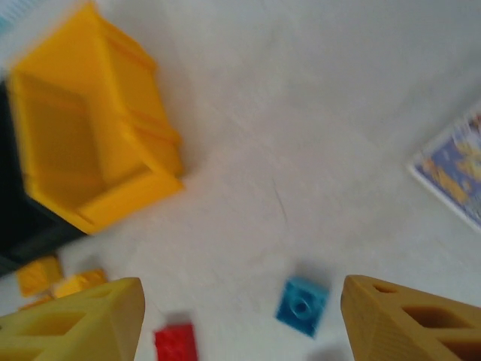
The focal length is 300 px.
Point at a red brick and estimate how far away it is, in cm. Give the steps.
Position in the image: (174, 345)
Edges: (155, 345), (194, 341)
Size in the image = sqrt((194 - 155)^2 + (345 - 341)^2) = 39 px
Actual size: about 3.6 cm
Distance = focal length * actual size / size in the image = 300 * 3.6 / 39 = 27.7 cm
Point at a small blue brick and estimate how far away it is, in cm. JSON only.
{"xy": [302, 304], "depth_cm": 21.5}
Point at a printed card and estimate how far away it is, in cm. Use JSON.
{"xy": [455, 177], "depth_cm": 18.4}
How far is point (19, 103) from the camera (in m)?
0.28
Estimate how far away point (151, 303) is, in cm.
29.4
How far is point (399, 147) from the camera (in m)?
0.21
